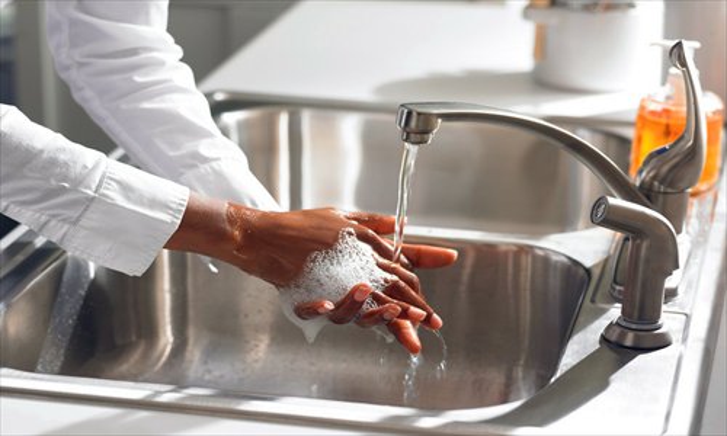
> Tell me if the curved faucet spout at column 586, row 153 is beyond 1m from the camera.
Yes
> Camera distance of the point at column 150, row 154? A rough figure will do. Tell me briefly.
2.0m, roughly.
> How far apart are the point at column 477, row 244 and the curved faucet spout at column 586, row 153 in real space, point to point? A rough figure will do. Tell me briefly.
About 0.3m apart.
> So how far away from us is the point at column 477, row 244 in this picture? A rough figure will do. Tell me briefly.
Approximately 2.1m.
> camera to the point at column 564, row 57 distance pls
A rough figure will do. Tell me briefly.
Depth: 2.4m.
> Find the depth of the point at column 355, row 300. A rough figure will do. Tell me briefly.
Roughly 1.8m.
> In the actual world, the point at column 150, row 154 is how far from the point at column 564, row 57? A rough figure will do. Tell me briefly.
About 0.6m, straight-line.
